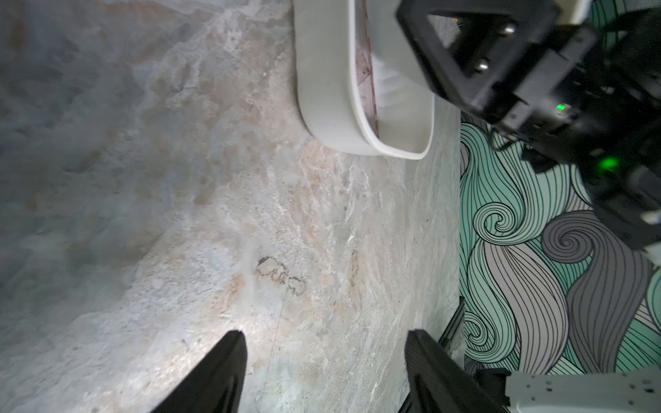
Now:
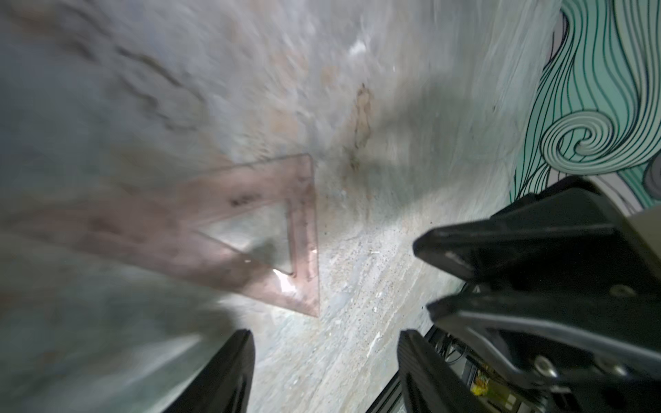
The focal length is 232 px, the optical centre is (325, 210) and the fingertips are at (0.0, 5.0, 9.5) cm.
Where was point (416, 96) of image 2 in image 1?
[378, 241]
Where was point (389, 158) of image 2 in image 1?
[368, 275]
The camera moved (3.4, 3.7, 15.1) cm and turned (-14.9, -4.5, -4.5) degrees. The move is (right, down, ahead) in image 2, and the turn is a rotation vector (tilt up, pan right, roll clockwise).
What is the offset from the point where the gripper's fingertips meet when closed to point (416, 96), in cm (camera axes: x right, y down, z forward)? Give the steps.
In image 1: (378, 241)
Lens distortion: small, but non-square pixels can throw off triangulation
Depth ≈ 15.7 cm
Right of the camera ≈ 6.2 cm
Down from the camera ≈ -7.3 cm
Offset = (right, down, depth) - fingertips = (6.2, -7.3, 15.7) - (0.0, 5.0, 9.5) = (6.2, -12.3, 6.2) cm
Would the fingertips close on that exact spot? no
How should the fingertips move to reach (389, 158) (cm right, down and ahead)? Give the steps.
In image 1: (368, 275)
Lens distortion: small, but non-square pixels can throw off triangulation
Depth ≈ 15.2 cm
Right of the camera ≈ 4.2 cm
Down from the camera ≈ -3.2 cm
Offset = (right, down, depth) - fingertips = (4.2, -3.2, 15.2) - (0.0, 5.0, 9.5) = (4.2, -8.2, 5.7) cm
Would the fingertips close on that exact spot? no
